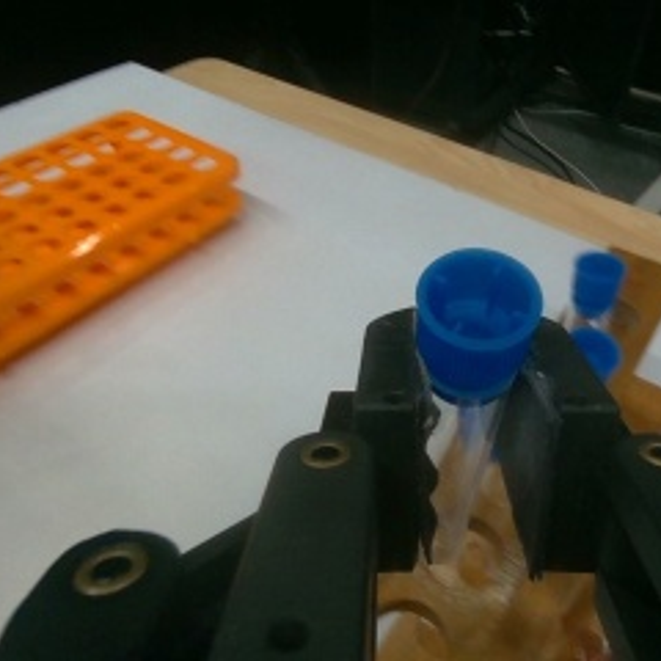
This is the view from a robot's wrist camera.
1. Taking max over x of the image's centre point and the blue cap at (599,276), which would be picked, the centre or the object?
the object
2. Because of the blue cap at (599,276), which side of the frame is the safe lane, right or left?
left
